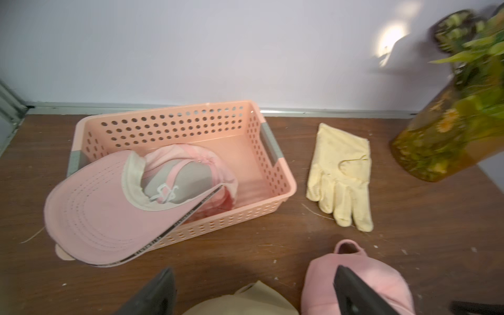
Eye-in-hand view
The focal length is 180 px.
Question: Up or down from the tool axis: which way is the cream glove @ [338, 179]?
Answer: down

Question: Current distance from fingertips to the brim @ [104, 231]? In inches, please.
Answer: approx. 7.7 inches

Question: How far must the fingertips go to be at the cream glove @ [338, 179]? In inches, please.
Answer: approx. 13.8 inches

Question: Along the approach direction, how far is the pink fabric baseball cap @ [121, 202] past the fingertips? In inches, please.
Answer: approx. 4.9 inches

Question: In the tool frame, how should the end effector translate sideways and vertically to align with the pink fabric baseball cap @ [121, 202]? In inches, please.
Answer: left 6.6 inches, down 1.9 inches

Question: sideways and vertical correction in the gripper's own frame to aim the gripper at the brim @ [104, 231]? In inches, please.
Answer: left 6.6 inches, down 2.3 inches

